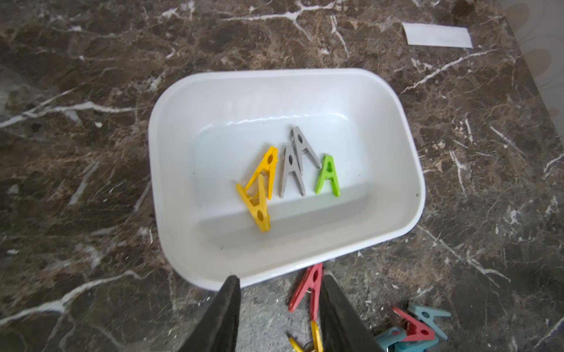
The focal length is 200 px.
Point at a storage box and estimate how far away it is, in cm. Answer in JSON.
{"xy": [275, 72], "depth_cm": 18.2}
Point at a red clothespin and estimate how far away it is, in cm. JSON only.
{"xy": [307, 289], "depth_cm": 21.4}
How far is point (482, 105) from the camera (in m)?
0.348
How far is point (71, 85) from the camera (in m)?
0.199
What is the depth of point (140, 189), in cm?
19.7
